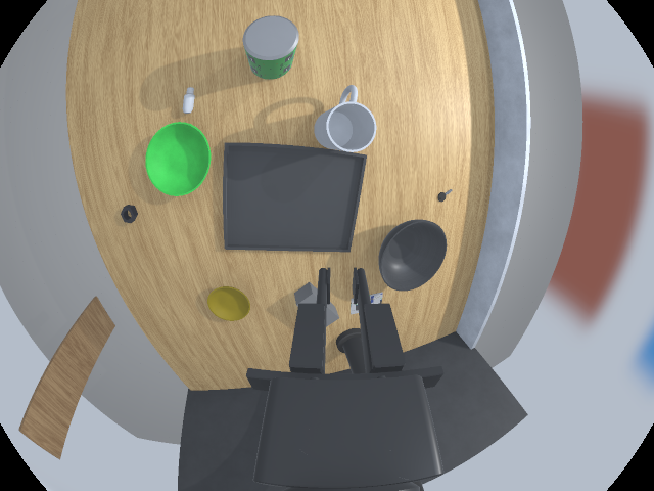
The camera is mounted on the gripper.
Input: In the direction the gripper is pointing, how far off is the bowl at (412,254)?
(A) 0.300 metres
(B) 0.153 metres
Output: A
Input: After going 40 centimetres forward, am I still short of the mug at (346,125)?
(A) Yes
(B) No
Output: B
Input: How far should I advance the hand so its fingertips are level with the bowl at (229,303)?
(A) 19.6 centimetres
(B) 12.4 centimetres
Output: A
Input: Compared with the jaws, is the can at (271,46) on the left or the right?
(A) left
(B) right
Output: A
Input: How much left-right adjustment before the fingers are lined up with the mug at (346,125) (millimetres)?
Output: 18 millimetres right.
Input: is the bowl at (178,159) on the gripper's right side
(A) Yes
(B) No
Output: B
